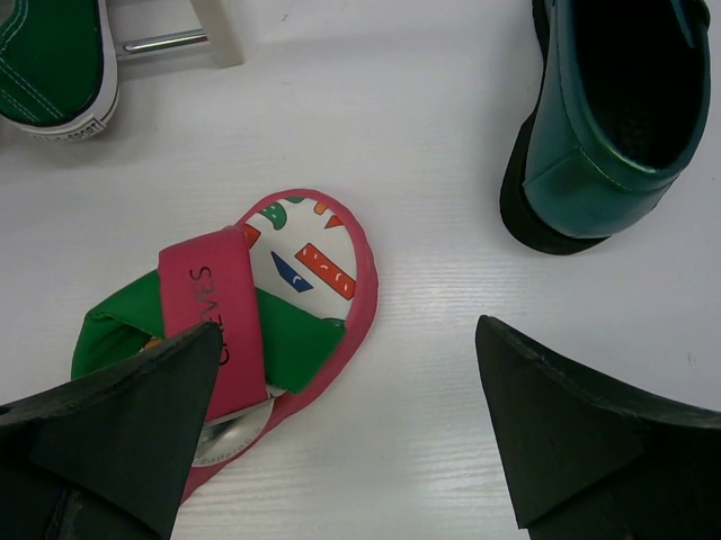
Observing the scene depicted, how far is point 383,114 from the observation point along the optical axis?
1.025 ft

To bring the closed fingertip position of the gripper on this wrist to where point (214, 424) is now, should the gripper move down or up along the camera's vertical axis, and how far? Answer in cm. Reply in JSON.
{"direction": "down", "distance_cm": 5.3}

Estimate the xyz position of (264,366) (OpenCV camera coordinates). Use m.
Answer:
(-0.049, 0.046, 0.220)

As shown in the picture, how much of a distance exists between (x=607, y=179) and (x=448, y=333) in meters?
0.131

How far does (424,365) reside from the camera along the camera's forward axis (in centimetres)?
28.8

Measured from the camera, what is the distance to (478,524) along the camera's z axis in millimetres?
274

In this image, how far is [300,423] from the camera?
0.281 meters

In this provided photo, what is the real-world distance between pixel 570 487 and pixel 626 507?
1.7 centimetres

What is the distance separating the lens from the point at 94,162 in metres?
0.303

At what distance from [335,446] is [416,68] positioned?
265mm

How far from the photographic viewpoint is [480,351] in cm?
14.5

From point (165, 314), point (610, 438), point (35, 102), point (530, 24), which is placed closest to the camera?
point (610, 438)

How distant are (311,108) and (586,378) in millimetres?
273

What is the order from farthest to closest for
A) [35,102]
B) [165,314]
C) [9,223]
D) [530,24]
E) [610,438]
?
[530,24] > [9,223] > [35,102] > [165,314] > [610,438]

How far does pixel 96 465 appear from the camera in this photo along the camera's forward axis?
80mm

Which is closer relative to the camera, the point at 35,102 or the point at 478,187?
the point at 35,102

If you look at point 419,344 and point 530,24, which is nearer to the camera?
point 419,344

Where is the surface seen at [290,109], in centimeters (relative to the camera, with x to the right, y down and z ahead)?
(-5.1, -11.5, 31.2)

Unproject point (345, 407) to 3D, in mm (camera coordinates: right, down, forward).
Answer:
(-11, 86, 283)

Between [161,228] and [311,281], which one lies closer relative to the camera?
[311,281]

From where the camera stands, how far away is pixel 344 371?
28.6 centimetres

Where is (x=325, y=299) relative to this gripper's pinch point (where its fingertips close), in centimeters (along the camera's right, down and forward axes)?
(-1.7, -0.4, 11.0)

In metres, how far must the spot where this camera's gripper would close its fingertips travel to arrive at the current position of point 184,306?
0.093

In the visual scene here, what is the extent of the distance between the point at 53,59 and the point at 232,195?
11.8 centimetres

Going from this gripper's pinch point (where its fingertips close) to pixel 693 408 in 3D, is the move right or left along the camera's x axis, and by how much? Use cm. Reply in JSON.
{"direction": "right", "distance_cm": 6.2}

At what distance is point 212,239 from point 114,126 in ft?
0.519

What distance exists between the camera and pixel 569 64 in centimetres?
22.8
